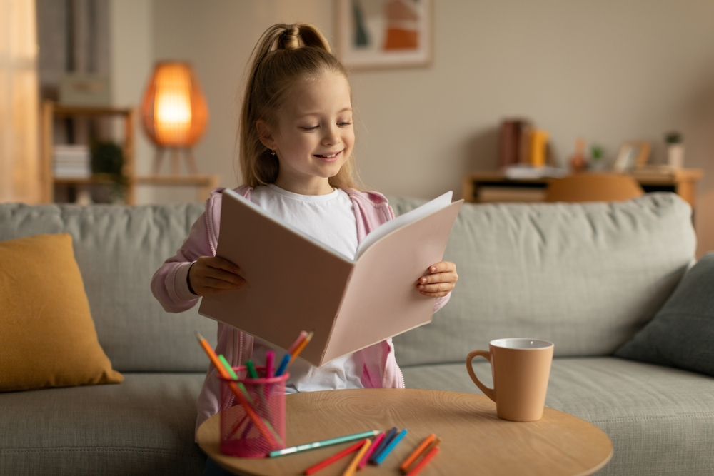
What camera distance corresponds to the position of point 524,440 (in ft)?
2.54

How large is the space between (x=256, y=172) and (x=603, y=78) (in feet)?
10.2

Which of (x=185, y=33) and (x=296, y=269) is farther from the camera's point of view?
(x=185, y=33)

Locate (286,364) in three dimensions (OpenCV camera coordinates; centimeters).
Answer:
(-7, 13, 70)

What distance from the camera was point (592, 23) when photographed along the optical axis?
3791mm

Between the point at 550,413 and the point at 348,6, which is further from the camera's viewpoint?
the point at 348,6

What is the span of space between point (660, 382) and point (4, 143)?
10.7 ft

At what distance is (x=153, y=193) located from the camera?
4.63 m

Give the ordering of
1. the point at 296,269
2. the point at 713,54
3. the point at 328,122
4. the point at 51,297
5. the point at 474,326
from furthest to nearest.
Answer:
the point at 713,54 → the point at 474,326 → the point at 51,297 → the point at 328,122 → the point at 296,269

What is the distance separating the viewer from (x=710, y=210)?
143 inches

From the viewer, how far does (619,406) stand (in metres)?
1.28

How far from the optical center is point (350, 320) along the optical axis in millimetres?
898

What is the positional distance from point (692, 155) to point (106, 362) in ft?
11.0

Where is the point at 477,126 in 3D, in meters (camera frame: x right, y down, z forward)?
(0.74, -0.68, 4.05)

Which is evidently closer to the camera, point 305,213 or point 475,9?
point 305,213

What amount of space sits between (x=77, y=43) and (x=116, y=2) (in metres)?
0.57

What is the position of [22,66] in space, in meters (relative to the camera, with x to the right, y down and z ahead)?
(-1.78, -0.91, 3.53)

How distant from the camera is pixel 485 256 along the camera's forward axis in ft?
5.51

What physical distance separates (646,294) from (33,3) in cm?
338

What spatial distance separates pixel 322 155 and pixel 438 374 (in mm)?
638

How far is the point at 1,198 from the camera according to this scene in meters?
3.39

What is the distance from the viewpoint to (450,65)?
13.3 feet

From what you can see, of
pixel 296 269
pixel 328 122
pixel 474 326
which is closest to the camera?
pixel 296 269
